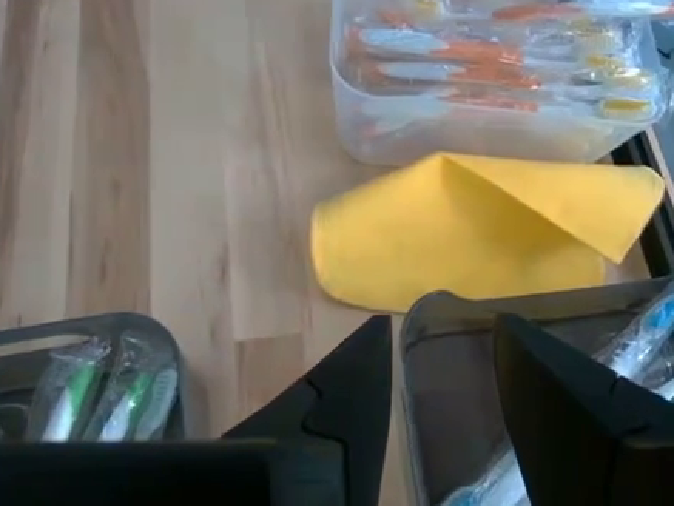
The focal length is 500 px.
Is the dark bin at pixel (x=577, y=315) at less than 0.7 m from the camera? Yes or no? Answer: Yes.
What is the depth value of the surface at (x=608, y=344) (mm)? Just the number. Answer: 282
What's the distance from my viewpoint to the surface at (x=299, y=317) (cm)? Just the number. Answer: 29.8
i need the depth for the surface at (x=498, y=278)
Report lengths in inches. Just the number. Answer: 12.1
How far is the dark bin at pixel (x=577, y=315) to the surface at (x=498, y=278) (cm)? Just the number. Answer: 5.6
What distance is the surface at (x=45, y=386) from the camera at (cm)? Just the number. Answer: 22.0
